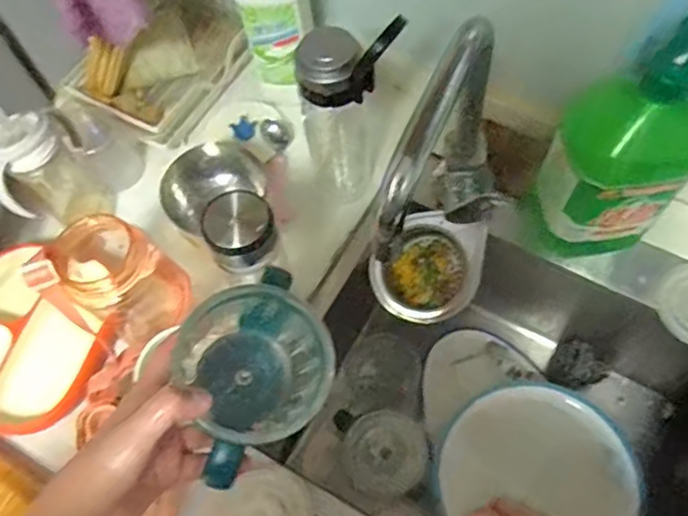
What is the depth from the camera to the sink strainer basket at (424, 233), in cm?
73.6
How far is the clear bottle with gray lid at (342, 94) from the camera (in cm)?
64.4
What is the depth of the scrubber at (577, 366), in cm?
81.3
